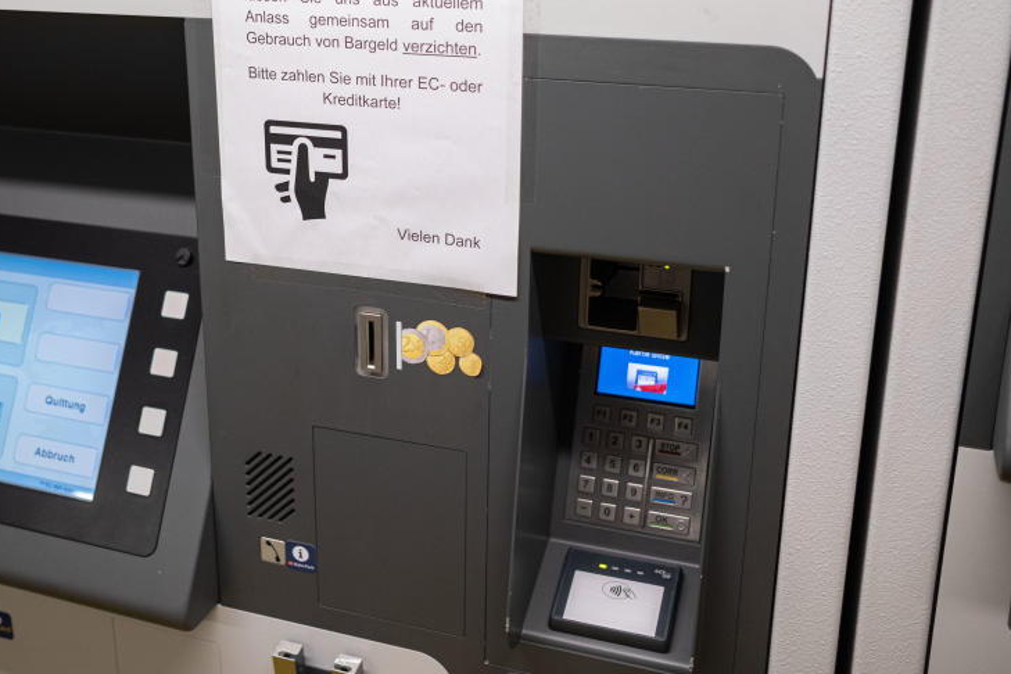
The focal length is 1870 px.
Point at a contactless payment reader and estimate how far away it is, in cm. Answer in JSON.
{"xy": [616, 599], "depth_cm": 124.1}
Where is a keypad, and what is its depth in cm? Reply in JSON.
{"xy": [640, 470], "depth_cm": 126.9}
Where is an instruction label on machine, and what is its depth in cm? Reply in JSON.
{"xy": [368, 43], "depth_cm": 118.2}
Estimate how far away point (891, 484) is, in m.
1.15
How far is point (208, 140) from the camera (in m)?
1.25
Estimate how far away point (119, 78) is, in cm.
133.7
